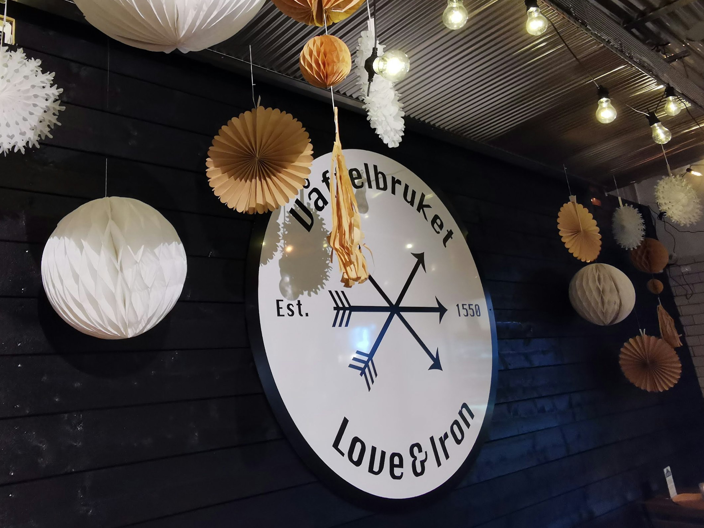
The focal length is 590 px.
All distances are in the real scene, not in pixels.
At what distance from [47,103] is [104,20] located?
699 mm

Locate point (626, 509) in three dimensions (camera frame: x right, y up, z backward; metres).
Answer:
(1.81, -1.60, -4.42)

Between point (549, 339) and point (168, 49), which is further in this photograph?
point (549, 339)

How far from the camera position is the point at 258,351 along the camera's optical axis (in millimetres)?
2396

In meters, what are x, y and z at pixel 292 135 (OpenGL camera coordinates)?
(-0.21, 0.46, -2.03)

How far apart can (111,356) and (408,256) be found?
170 centimetres

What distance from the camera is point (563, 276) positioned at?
4513 millimetres

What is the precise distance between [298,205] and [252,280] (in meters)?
0.45

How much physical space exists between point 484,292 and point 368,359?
3.75 feet

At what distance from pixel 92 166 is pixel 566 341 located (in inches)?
135

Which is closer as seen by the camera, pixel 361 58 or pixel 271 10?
pixel 271 10

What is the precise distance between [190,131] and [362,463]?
5.23 feet

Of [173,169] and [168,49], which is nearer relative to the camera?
[168,49]

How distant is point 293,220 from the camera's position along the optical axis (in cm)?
266

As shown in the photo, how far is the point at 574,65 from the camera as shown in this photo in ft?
10.6

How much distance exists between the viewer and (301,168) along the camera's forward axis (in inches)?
81.3

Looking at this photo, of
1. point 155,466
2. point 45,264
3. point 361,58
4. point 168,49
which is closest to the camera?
point 168,49

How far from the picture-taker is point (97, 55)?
2.12m

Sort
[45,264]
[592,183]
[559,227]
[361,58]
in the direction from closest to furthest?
[45,264], [361,58], [559,227], [592,183]

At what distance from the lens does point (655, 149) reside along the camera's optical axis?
4.73 meters

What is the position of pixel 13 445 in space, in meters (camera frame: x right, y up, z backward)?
(-0.99, -0.52, -1.70)

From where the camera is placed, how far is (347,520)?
257 cm

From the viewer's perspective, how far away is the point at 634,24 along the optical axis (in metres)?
4.10
